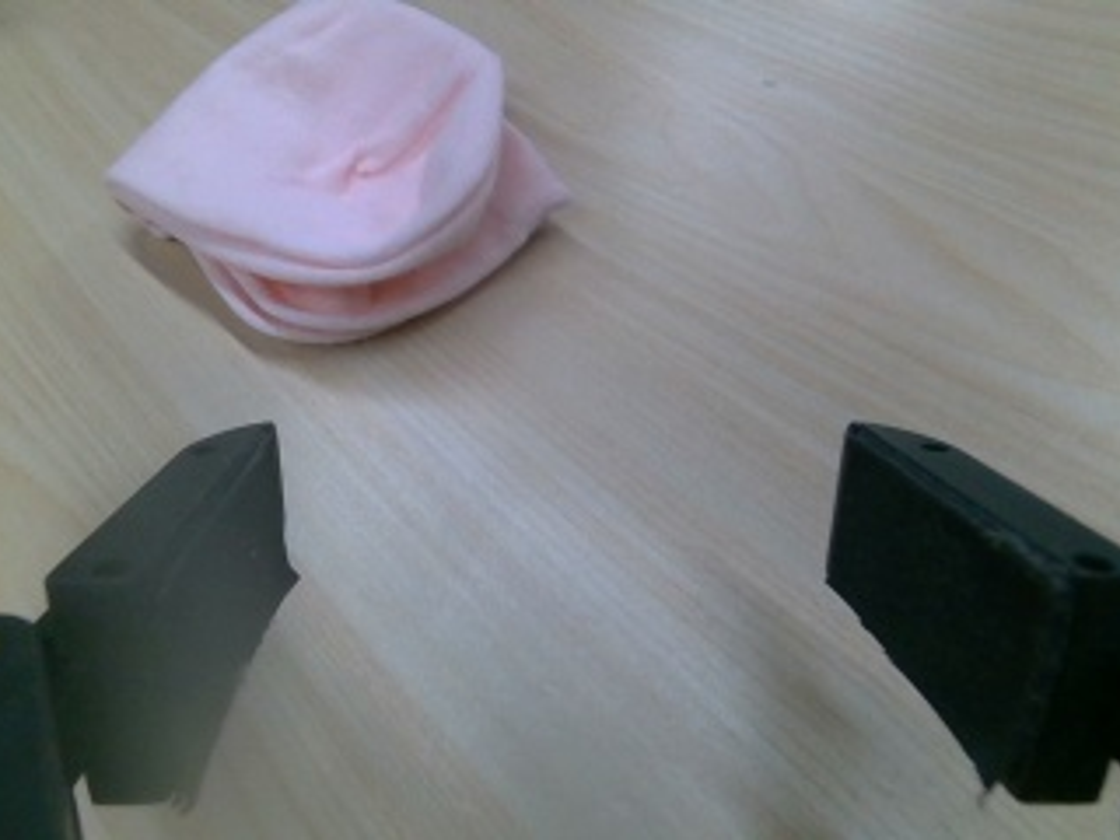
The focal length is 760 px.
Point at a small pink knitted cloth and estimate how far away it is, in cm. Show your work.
Location: (341, 176)
Endpoints: (225, 296), (477, 43)
Span in the image = sqrt((477 - 225)**2 + (296 - 43)**2) = 357 px
Physical span ~ 7.9 cm
Depth = focal length * physical span / span in the image = 760 * 7.9 / 357 = 16.8 cm
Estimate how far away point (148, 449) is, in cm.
15.4
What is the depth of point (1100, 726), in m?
0.060
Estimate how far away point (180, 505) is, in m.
0.074
